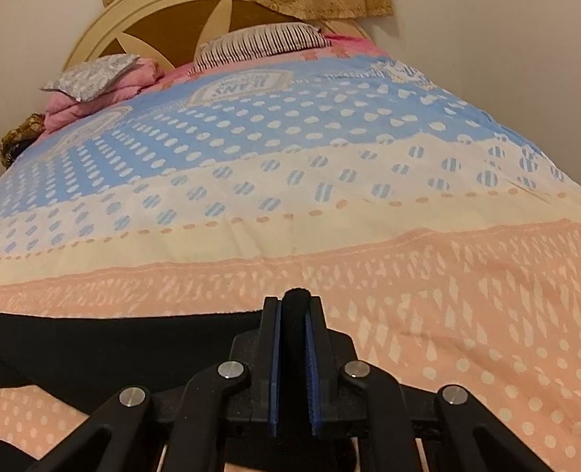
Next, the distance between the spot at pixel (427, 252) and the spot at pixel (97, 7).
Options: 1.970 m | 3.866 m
1.970 m
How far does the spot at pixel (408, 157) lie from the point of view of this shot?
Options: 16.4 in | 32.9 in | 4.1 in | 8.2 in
16.4 in
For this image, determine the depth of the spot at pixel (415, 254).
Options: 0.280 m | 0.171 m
0.280 m
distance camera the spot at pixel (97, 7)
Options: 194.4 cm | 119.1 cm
119.1 cm
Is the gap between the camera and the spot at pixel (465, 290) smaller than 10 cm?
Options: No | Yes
No
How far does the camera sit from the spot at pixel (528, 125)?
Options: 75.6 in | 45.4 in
45.4 in
